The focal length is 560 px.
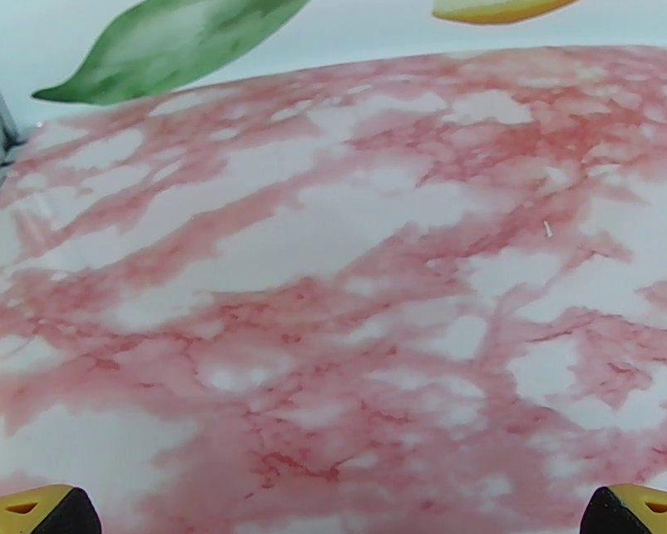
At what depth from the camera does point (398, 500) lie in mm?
171

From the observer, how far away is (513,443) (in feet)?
0.59

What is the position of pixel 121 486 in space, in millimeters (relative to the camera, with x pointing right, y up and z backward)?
(-78, -81, -184)

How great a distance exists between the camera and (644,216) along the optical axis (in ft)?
0.79

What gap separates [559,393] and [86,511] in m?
0.16

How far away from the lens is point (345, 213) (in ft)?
0.89

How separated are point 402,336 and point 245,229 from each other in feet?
0.32

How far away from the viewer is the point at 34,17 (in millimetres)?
363

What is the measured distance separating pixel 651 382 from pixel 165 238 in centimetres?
23.2

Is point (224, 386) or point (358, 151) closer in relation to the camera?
point (224, 386)

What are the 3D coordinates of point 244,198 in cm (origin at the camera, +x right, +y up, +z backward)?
(-4.6, 3.5, -28.8)

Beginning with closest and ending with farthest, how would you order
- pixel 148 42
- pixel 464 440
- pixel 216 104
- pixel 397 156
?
pixel 464 440 < pixel 397 156 < pixel 216 104 < pixel 148 42

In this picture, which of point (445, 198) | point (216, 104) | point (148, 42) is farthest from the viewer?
point (148, 42)

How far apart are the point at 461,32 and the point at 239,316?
0.950 ft

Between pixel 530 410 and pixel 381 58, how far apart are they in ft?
0.97

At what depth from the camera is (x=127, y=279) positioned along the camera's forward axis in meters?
0.26

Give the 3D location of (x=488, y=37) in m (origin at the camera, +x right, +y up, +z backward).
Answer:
(0.119, 0.174, -0.393)

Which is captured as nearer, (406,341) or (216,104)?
(406,341)

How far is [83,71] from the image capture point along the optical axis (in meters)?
0.41

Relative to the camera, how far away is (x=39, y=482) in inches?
7.34

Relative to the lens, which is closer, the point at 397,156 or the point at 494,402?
the point at 494,402

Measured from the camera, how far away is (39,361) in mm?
229

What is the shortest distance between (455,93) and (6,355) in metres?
0.30
